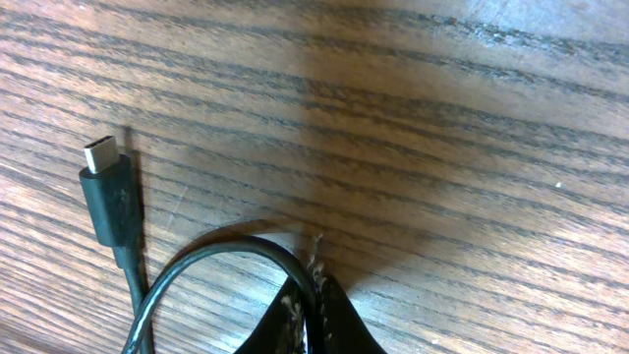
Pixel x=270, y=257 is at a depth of 9 centimeters.
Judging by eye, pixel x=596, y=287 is 9 centimeters from the camera.
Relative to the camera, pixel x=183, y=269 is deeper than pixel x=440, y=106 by 3 centimeters.
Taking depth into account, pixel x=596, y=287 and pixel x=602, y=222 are 2 centimeters apart.
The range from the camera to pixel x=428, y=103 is 7 centimeters.
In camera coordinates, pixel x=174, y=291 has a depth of 10 centimeters.
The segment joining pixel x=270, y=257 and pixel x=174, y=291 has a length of 4 centimeters.
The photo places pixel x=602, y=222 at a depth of 8 centimeters.
